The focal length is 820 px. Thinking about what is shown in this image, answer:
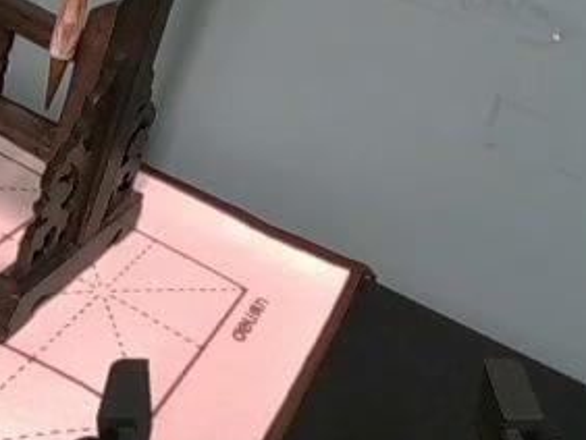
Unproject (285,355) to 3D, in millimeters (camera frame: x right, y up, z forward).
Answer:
(-3, -58, 361)

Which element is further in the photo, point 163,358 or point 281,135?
point 281,135

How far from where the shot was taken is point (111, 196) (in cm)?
34.6

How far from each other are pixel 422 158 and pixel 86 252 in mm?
172

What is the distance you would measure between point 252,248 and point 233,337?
66mm

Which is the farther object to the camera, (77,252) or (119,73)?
(77,252)

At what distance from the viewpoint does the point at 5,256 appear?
349 millimetres

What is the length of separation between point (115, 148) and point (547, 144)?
206mm

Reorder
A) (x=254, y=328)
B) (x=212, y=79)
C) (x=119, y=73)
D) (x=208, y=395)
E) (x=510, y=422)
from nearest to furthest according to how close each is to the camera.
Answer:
(x=510, y=422), (x=119, y=73), (x=208, y=395), (x=254, y=328), (x=212, y=79)

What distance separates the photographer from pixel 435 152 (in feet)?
1.342

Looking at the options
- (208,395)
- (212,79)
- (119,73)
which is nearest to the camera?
(119,73)

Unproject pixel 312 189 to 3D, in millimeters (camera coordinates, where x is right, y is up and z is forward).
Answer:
(10, 17, 433)

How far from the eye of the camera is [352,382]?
1.179ft

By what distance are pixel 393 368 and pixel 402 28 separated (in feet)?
0.525

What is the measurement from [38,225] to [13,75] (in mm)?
143

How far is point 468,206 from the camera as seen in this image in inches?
16.34

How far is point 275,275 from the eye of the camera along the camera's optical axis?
1.327ft

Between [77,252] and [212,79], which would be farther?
[212,79]

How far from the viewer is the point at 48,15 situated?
0.307 meters

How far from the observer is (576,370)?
431 millimetres

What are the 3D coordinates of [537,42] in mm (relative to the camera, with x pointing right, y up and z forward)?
(114, 83, 375)

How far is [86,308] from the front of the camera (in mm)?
342

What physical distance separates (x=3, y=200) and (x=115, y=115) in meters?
0.104
